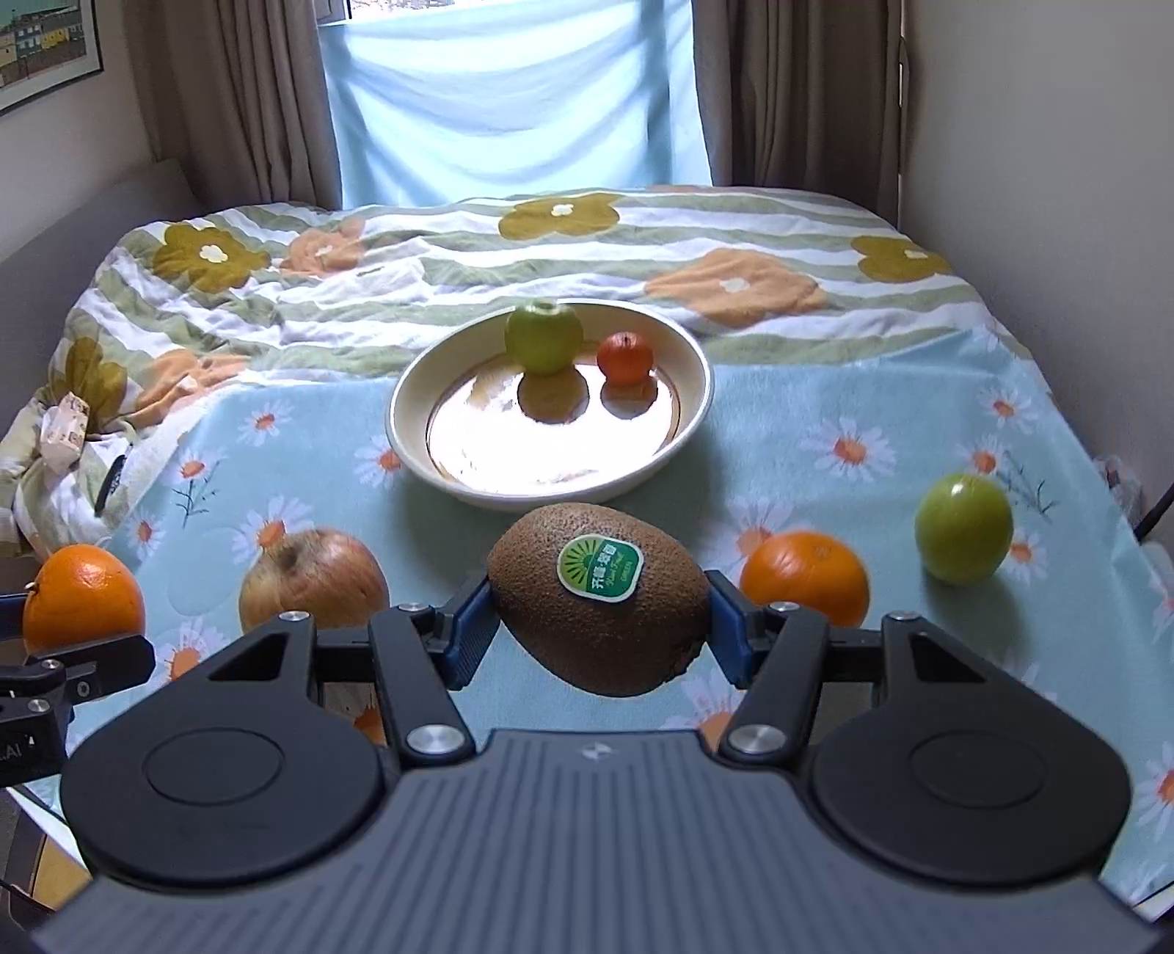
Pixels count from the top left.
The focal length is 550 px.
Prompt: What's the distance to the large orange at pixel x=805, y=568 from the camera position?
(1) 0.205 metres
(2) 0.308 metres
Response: (1)

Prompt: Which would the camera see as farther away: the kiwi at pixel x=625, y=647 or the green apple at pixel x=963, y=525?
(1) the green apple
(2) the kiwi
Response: (1)

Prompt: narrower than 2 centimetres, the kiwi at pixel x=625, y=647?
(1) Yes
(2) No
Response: (2)

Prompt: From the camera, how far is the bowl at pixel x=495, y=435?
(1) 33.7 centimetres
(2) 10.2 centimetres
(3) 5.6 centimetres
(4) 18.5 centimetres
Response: (1)

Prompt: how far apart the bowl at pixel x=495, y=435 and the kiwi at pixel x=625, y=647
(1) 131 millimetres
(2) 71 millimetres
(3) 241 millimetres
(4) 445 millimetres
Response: (3)

